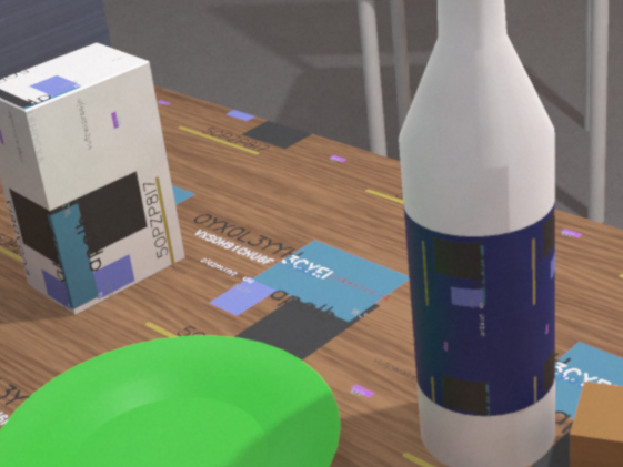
What's the depth of the plate at (169, 432) in this frame?
27.8 in.
The surface at (518, 342) or the surface at (46, 124), farther from camera?
The surface at (46, 124).
Of the surface at (434, 92) and the surface at (405, 359), which lies nearer to the camera?
The surface at (434, 92).
